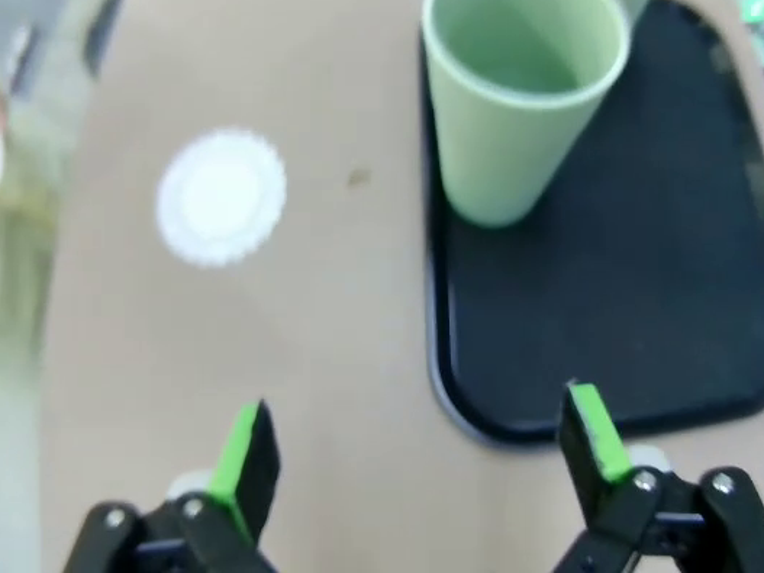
> Is the laid coaster at pixel (223, 187) broader than 50mm?
Yes.
> Which direction, right or left, would a robot push the pale green cup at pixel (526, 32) to get it to the laid coaster at pixel (223, 187)?
Left.
> To end up at the laid coaster at pixel (223, 187), does the pale green cup have to move farther from the camera or closer to it?
Farther.
> As the frame is displayed, does the laid coaster at pixel (223, 187) sit down or up from the pale green cup?
Down.
